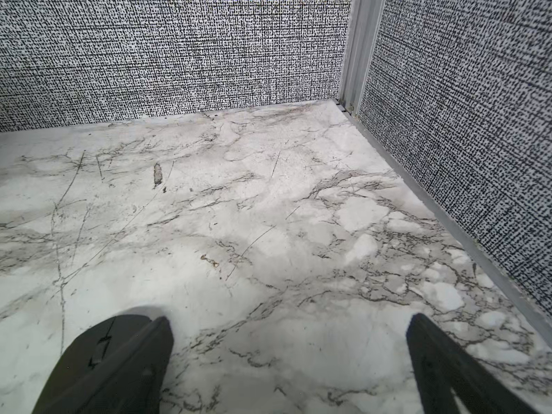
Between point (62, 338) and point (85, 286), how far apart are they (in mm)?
36

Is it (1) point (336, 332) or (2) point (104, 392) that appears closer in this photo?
(2) point (104, 392)

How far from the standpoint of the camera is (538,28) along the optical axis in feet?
0.667

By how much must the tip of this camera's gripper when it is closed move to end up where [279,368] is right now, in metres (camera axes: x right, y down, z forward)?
(-0.002, 0.049, 0.056)

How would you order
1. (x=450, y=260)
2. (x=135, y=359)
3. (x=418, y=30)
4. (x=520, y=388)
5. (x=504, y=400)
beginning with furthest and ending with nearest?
1. (x=418, y=30)
2. (x=450, y=260)
3. (x=520, y=388)
4. (x=135, y=359)
5. (x=504, y=400)

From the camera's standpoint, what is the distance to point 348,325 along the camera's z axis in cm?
16.9

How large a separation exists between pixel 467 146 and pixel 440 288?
188 millimetres

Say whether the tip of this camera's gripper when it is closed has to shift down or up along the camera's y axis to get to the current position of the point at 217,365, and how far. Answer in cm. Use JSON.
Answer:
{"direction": "down", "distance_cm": 4.7}

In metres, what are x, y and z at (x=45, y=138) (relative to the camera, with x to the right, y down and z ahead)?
(-0.333, -0.093, 0.349)

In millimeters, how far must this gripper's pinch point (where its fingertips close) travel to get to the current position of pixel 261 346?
78

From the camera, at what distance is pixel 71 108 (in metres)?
0.362

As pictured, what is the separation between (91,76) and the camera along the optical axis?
1.125 ft

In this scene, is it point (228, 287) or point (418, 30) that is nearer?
point (228, 287)

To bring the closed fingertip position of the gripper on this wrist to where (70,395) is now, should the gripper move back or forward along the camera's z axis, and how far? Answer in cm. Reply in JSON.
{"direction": "back", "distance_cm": 4.0}

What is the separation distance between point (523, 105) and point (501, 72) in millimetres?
42

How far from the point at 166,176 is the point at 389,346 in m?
0.273

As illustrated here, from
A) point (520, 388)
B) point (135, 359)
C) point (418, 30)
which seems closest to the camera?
point (135, 359)

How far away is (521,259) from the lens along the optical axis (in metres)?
0.232

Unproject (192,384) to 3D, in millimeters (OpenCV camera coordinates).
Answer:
(-52, 102, 149)

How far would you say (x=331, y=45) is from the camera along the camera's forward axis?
1.205 feet

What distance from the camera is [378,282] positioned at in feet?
0.623

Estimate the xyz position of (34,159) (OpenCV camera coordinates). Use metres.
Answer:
(-0.311, -0.057, 0.312)

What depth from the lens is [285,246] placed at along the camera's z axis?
213mm

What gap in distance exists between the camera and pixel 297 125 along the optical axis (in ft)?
1.223

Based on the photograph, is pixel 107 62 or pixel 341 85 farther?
pixel 341 85

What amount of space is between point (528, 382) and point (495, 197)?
180 mm

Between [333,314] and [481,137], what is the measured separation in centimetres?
26.1
